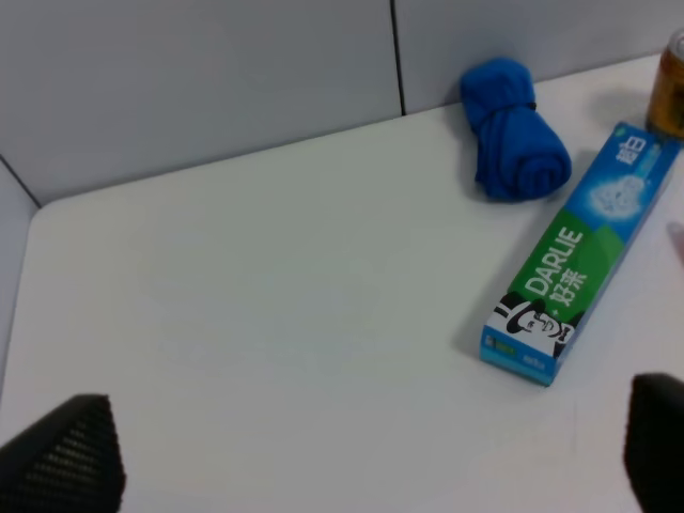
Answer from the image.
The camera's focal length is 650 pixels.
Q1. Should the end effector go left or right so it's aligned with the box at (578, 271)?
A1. right

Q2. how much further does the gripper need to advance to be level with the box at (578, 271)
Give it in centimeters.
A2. 33.4 cm

